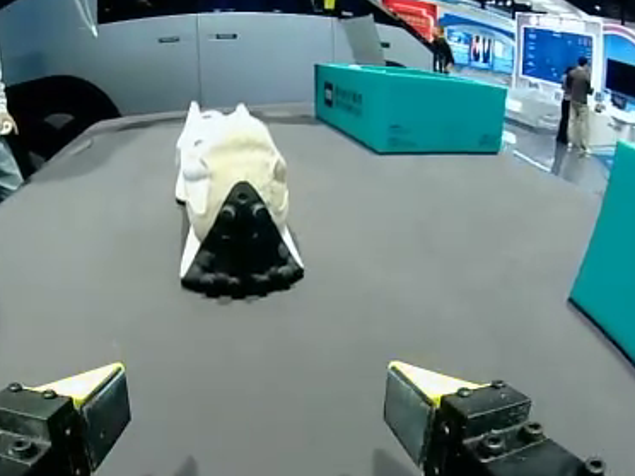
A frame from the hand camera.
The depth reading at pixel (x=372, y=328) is 23.4 cm.
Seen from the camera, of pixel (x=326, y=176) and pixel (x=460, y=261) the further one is pixel (x=326, y=176).
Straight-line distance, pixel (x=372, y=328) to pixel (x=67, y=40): 292.2 cm.
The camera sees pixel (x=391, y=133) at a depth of 59.1 cm.
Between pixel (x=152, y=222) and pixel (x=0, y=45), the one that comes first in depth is pixel (x=152, y=222).
